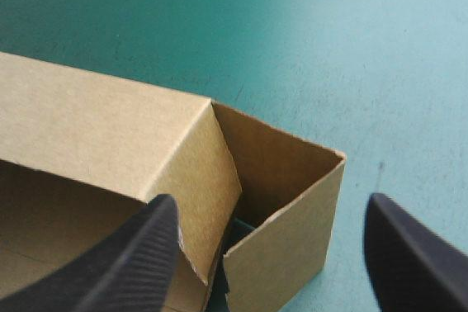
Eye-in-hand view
### Can you see if the box at pixel <94, 143> is left of the fingertips?
yes

### If we only count the gripper's forward direction, how far is the box at pixel <94, 143> from the fingertips?
15.9 centimetres

